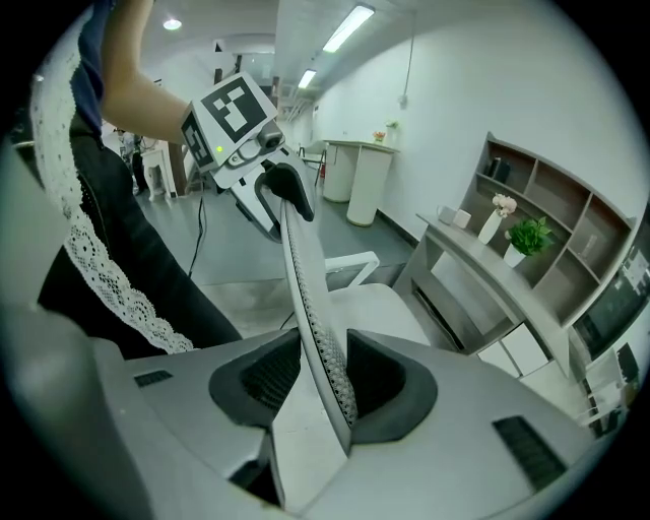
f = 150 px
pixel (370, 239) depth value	1.32 metres
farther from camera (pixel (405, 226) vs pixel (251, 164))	pixel (405, 226)
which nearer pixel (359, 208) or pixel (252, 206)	pixel (252, 206)
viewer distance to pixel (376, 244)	1.26 metres
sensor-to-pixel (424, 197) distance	1.13 metres
